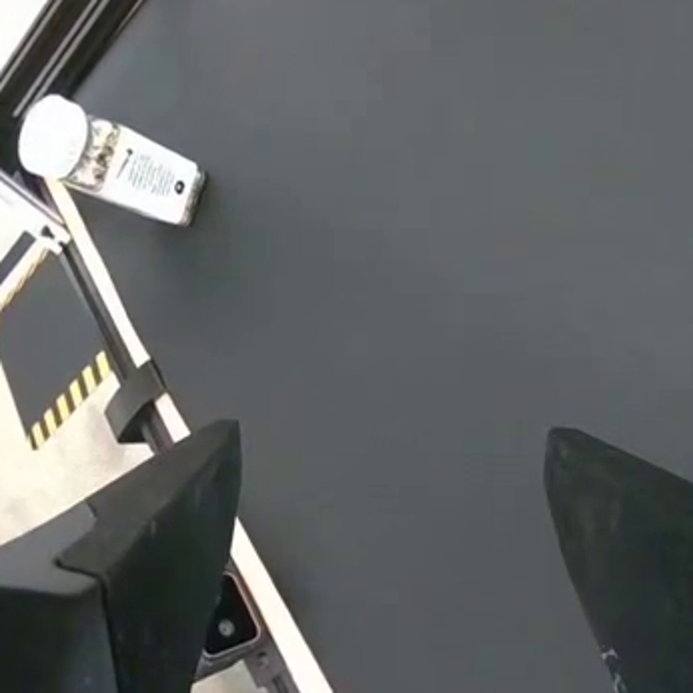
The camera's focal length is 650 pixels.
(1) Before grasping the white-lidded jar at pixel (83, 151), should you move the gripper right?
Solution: Nope
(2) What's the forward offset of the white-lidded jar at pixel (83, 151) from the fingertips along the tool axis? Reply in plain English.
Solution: Counting only the direction the gripper points, the white-lidded jar at pixel (83, 151) is ahead of the jaw tips by 0.275 m.
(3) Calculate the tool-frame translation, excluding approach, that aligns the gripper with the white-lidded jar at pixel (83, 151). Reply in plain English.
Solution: The in-plane displacement from the gripper axis to the white-lidded jar at pixel (83, 151) amounts to 0.151 m to the left and 0.026 m up.
